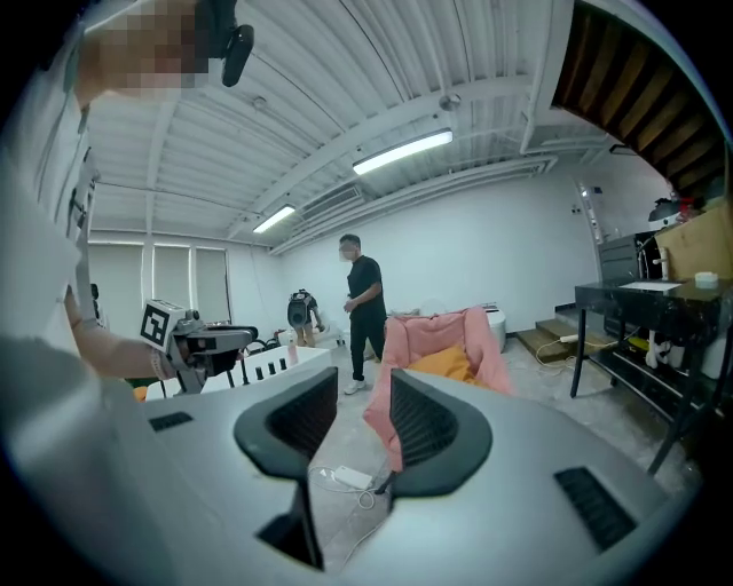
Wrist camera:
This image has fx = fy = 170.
Tell me if the surface at (285, 173) is nearer to the camera than 0.9 m.
No.

Would the surface at (489, 382) be more than 0.3 m from the camera in this shot?
Yes.

Tell me which of the surface at (239, 299) and the surface at (379, 425) sits nearer to the lens.
surface at (379, 425)

The surface at (459, 357) and the surface at (399, 187): which is further from the camera?
surface at (399, 187)

What is the depth value of the surface at (239, 221) in metres? Number only.
2.78

